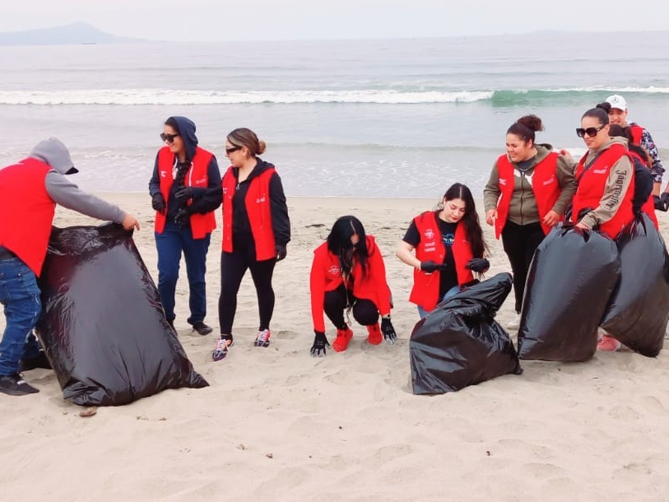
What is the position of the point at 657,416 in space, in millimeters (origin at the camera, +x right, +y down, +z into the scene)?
(1604, 825, 3604)

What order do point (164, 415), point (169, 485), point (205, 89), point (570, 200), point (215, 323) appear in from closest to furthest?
1. point (169, 485)
2. point (164, 415)
3. point (570, 200)
4. point (215, 323)
5. point (205, 89)

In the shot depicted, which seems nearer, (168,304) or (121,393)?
(121,393)

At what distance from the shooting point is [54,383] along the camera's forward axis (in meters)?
4.23

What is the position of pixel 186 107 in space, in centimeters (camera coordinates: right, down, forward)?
(-496, -481, 2464)

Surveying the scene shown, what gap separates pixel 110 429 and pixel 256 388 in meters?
0.86

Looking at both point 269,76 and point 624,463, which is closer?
point 624,463

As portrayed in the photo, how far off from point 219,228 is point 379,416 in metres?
5.48

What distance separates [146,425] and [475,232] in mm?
2225

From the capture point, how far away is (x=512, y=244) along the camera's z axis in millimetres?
4841

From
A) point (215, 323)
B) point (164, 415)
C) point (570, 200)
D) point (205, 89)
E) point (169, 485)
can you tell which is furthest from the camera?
point (205, 89)

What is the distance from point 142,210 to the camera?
9.81 metres

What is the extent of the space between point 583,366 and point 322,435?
5.69ft

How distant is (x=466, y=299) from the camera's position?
4.09m

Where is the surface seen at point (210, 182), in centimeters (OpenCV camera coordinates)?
(-81, -45, 478)

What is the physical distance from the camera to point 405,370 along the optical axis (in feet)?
14.4

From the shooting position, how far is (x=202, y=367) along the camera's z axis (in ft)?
15.0

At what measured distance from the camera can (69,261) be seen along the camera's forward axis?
13.4 ft

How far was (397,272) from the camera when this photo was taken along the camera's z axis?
6972 mm

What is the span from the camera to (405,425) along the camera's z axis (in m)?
3.55

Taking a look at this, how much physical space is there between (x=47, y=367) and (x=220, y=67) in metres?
38.7

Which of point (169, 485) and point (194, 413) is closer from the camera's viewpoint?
point (169, 485)

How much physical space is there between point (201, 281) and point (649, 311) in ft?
9.59
